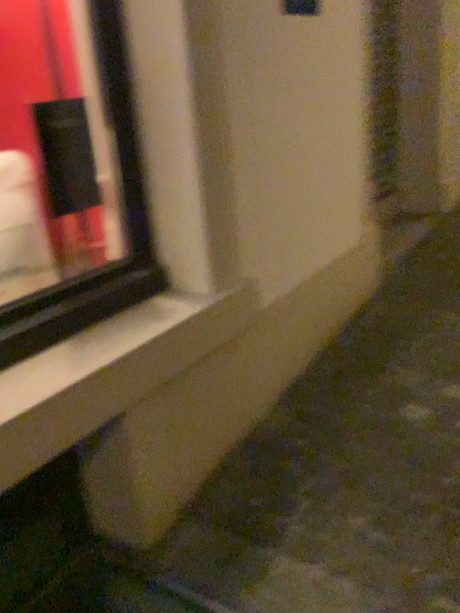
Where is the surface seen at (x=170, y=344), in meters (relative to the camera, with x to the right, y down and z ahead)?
(-0.17, 0.11, 1.82)

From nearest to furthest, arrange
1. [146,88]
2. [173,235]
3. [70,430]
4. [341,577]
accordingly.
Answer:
[70,430], [341,577], [146,88], [173,235]

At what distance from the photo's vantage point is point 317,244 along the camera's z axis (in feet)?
9.00

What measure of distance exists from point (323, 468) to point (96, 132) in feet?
4.04

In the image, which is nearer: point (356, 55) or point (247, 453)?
point (247, 453)

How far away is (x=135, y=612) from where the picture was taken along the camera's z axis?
5.22ft

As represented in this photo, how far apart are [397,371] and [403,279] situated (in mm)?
925

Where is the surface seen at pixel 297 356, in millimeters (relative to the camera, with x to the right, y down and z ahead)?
(277, 205, 2618)

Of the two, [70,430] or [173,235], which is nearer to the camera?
[70,430]

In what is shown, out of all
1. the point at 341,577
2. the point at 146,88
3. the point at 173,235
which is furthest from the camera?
the point at 173,235

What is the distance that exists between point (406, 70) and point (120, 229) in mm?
2675

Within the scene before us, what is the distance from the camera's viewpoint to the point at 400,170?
406 cm

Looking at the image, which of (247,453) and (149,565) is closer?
(149,565)

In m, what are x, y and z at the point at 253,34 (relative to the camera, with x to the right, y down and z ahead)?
(0.07, -0.87, 2.07)

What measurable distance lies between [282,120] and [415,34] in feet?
6.49

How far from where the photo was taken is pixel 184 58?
5.79 feet

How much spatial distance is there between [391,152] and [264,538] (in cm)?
295

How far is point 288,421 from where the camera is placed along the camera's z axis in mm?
2258

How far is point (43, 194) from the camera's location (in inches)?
80.3

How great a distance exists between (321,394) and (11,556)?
1207 millimetres

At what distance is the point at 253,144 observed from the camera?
2154mm

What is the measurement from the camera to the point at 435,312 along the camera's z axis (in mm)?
2905

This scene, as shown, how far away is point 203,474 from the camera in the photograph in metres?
2.05
